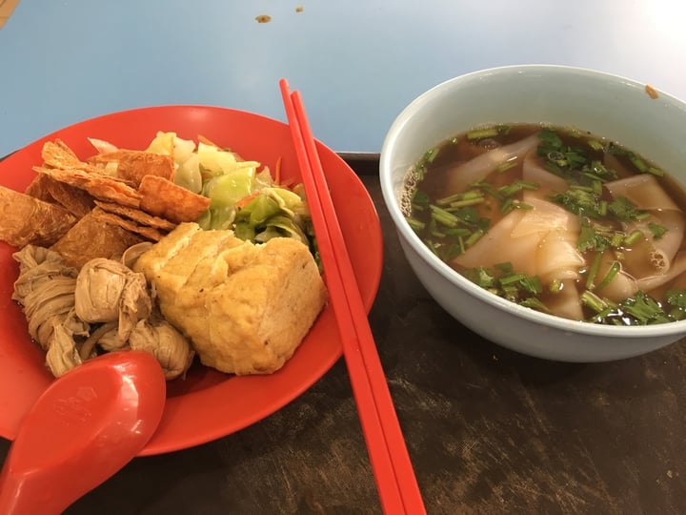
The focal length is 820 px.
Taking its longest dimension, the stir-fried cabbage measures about 4.1in.
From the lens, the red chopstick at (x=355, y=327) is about 14.3in away.
